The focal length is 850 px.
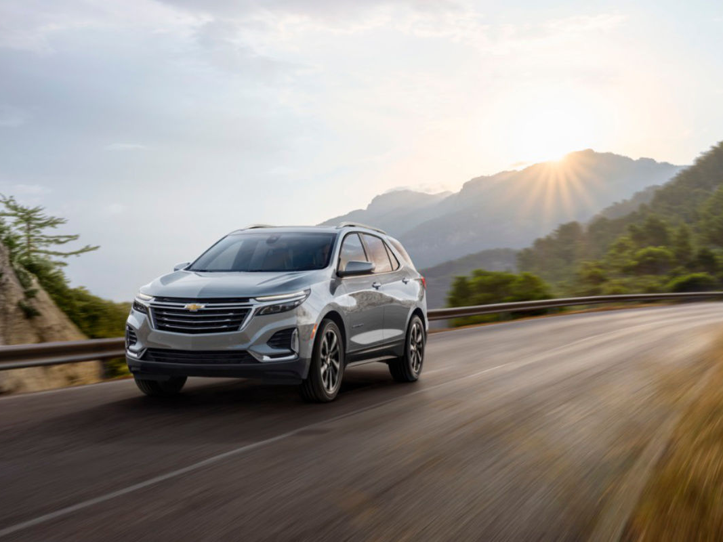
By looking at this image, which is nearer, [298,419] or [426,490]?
[426,490]

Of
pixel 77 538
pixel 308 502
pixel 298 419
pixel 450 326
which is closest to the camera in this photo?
pixel 77 538

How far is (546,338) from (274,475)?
494 inches

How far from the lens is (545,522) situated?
4.67 metres

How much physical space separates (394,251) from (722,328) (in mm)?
10830

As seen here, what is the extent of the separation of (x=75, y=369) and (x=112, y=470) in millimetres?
7583

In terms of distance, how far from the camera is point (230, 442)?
6657 mm

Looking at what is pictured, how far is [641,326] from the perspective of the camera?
810 inches

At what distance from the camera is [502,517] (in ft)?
15.6

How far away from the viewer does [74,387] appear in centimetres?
1006

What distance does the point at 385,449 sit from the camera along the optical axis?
6525 millimetres

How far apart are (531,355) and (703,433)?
8349 millimetres

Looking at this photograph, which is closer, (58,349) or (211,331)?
(211,331)

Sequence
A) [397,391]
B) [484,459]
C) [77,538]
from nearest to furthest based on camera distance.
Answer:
1. [77,538]
2. [484,459]
3. [397,391]

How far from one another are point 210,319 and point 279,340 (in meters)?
0.66

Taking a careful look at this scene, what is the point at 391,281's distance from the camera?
10.3 metres

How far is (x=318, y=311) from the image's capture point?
27.1 ft

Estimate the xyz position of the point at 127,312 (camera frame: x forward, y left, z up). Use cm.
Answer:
(1546, 422, -75)

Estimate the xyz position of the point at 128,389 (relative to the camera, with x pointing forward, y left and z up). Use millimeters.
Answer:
(9659, 2630, -1334)

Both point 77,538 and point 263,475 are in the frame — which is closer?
point 77,538

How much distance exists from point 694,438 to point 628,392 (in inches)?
162

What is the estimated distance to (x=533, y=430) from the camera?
289 inches

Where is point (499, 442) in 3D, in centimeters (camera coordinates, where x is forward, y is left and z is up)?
(679, -110, -137)
